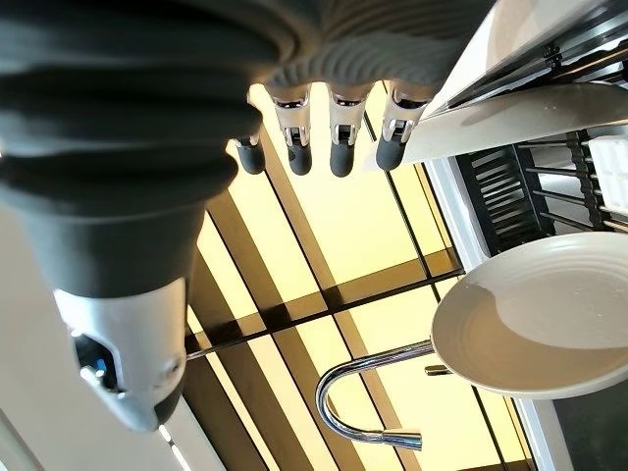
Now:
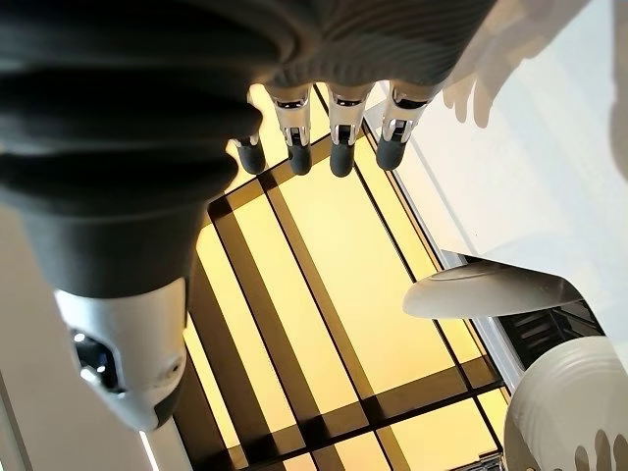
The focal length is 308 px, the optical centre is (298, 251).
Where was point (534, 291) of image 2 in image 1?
[543, 113]
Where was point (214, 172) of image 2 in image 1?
on the gripper
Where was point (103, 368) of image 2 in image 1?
on the gripper
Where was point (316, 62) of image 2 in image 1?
on the gripper
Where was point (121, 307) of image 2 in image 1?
on the gripper
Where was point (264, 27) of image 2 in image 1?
on the gripper
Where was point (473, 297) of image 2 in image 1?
[448, 132]
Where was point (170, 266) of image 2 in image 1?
on the gripper
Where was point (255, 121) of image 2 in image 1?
on the gripper
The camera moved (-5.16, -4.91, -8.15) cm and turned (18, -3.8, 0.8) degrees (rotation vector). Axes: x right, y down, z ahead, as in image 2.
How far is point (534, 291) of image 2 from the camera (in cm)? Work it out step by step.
Same point in image 1: (543, 113)
Lens distortion: small
With the camera's turn undone = (543, 113) rotated by (-18, 3.8, -0.8) degrees = (553, 210)
Shift in y = 210 - 291 = -81 px
Pixels from centre = 210 - 251 = -41 px
Depth = (focal length · move down - pixels from centre · move ahead) / shift = (308 · (-4.91) - (-41) · (-8.15)) / (-81) = (-1512.28 - 334.15) / (-81) = -1846.43 / (-81) = 22.8 cm
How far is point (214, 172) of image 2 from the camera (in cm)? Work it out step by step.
Same point in image 1: it moves with the camera, so can't triangulate
Estimated depth ≈ 6.1 cm
